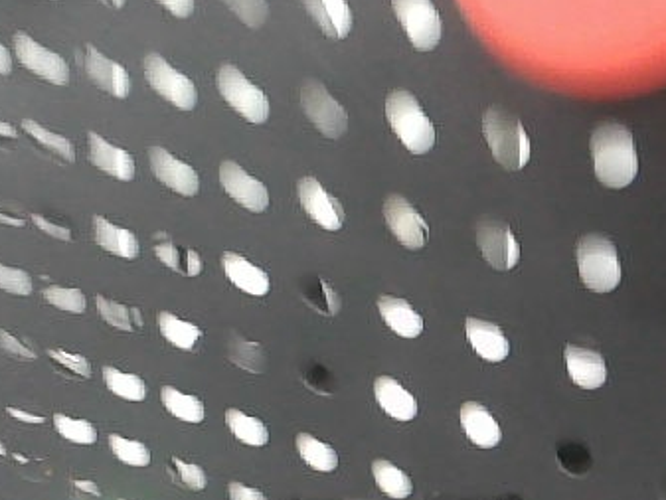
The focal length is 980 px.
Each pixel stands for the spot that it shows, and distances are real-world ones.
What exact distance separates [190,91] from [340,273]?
0.04 meters

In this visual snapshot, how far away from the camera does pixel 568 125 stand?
145 millimetres

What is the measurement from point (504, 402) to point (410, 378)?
18 mm

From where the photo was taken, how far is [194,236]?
188mm

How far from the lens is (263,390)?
0.621 ft

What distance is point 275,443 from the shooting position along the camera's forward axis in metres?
0.19

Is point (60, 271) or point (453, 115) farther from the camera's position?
point (60, 271)

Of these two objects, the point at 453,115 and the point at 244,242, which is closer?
the point at 453,115

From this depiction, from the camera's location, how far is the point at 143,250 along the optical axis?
0.20 meters

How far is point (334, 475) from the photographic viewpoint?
0.606 feet

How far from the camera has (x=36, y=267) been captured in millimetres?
215

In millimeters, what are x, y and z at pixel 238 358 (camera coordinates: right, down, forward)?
(-18, 21, 190)

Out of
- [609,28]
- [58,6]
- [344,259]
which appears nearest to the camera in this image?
[609,28]

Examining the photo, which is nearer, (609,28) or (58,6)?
(609,28)

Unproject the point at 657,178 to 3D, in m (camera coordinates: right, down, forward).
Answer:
(0.047, -0.010, 0.140)

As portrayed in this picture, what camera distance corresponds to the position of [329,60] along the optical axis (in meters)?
0.16

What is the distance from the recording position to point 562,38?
12.2 cm

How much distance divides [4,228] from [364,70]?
98mm

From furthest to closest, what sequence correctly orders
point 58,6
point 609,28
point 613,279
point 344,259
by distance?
point 58,6 → point 344,259 → point 613,279 → point 609,28

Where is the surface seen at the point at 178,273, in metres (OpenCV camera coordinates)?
(-0.030, 0.005, 0.193)

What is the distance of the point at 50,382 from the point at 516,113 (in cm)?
12.8

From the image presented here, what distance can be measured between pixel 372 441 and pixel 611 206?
64 millimetres
